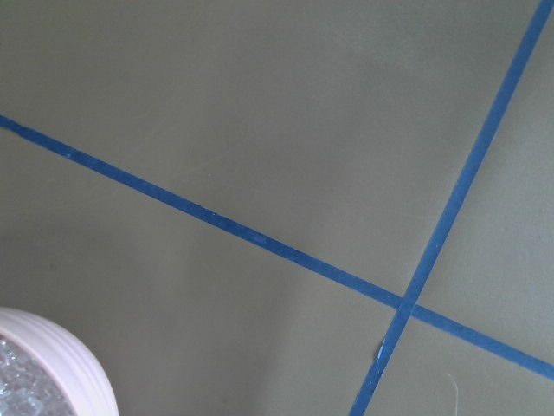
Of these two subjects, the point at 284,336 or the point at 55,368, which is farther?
the point at 284,336

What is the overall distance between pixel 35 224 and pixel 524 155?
381mm

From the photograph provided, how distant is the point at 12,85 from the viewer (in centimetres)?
32.6

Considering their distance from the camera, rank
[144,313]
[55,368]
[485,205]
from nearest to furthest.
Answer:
[55,368]
[485,205]
[144,313]

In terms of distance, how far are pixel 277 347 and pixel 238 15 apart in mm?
258

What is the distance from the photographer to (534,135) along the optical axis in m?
0.29

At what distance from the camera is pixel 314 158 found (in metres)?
0.30

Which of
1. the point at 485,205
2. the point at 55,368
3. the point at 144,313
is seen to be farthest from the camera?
the point at 144,313

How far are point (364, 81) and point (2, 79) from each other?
0.962 ft

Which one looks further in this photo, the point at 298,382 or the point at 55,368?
the point at 298,382

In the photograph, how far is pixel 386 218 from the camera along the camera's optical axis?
0.30 m

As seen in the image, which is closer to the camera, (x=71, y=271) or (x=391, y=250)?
(x=391, y=250)

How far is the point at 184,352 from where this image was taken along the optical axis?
313 mm

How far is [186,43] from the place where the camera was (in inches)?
12.37

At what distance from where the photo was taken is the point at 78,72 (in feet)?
1.05

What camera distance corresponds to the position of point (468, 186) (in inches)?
11.62

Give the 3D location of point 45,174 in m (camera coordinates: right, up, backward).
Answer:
(-0.188, 0.026, -0.323)

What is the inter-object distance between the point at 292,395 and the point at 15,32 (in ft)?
1.20

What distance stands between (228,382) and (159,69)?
25.0 cm

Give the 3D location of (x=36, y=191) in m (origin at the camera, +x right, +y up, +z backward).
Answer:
(-0.196, 0.013, -0.324)

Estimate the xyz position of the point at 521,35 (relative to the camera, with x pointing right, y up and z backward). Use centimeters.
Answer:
(17.8, 12.6, -29.2)

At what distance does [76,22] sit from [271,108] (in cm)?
17.4

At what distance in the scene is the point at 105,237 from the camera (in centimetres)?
31.9
